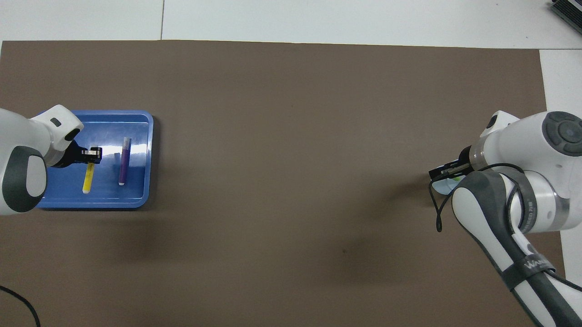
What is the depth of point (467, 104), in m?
0.917
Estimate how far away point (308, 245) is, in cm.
85.2
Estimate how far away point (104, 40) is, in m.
0.932
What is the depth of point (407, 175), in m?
0.885
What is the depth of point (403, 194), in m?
0.879
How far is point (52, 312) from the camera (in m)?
0.817
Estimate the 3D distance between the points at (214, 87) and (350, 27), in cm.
44.6
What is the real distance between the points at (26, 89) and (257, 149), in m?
0.691
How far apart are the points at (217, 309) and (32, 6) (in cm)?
105.6
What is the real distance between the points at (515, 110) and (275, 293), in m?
0.862
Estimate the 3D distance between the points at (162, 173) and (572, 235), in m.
1.149
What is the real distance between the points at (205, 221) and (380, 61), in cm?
69.0
